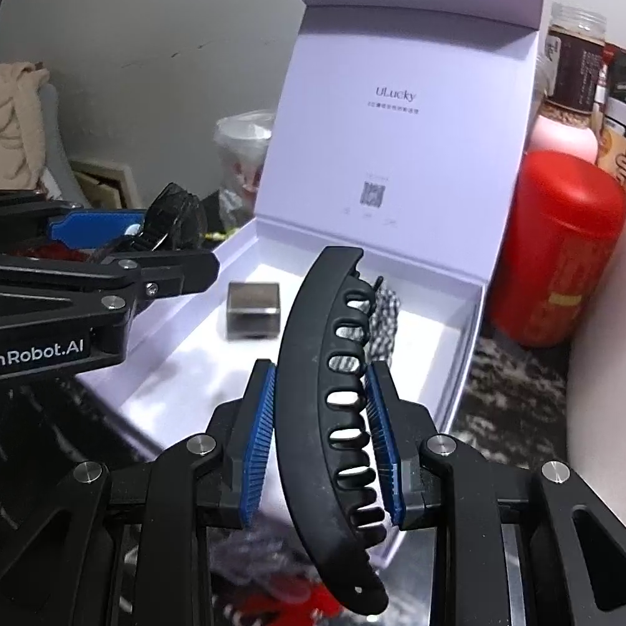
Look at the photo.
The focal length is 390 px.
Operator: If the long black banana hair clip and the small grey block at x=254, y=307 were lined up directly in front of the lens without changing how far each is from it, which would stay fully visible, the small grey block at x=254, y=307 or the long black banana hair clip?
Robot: The long black banana hair clip
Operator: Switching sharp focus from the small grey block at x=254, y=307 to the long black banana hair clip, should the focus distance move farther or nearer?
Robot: Nearer
